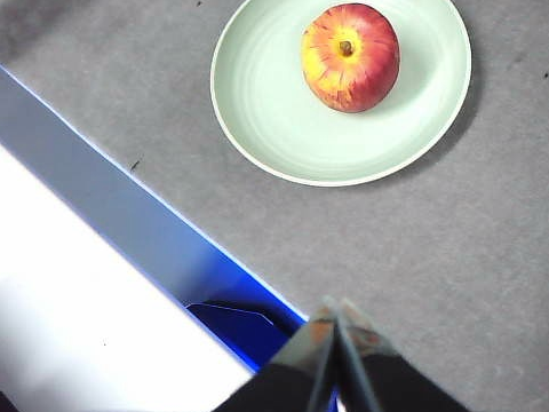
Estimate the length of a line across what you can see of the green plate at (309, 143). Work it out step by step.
Actual span ≈ 19.8 cm
Edge pixels: (212, 72), (469, 72)
Apparent span = 469 − 212 = 257 px
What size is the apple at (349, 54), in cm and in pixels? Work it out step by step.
Actual span ≈ 7.2 cm
Edge pixels: (349, 4), (349, 111)
Apparent span = 111 − 4 = 107 px
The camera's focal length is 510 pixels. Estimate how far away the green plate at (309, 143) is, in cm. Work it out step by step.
Depth = focal length × actual span ÷ apparent span = 510 × 19.8 ÷ 257 = 39.3 cm
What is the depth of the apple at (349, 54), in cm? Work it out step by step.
Depth = focal length × actual span ÷ apparent span = 510 × 7.2 ÷ 107 = 34.3 cm
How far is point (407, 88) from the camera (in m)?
0.41
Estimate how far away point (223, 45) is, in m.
0.41
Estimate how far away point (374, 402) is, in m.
0.08
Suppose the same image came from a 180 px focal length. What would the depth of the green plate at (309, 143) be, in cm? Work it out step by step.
Depth = focal length × actual span ÷ apparent span = 180 × 19.8 ÷ 257 = 13.9 cm
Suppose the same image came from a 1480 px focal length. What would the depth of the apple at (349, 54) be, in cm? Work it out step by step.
Depth = focal length × actual span ÷ apparent span = 1480 × 7.2 ÷ 107 = 99.6 cm
